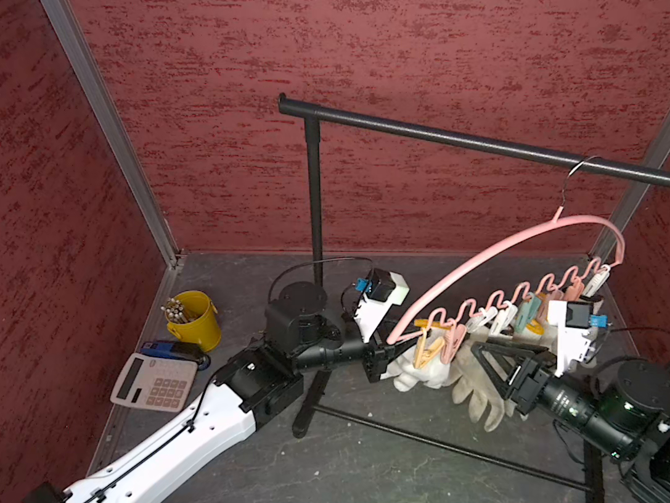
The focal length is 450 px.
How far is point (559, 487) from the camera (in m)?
0.846
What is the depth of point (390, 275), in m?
0.558
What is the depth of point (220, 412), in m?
0.487
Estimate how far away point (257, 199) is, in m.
1.121
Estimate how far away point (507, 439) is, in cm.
91.1
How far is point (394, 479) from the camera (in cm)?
85.8
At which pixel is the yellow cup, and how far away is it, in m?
(193, 318), 0.948 m
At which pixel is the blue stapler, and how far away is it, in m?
(188, 352), 0.975 m
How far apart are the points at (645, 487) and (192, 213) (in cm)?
110.3
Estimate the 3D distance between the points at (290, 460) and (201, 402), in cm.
44.0
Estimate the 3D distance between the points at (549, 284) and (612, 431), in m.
0.223
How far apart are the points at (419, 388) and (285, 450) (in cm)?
33.1
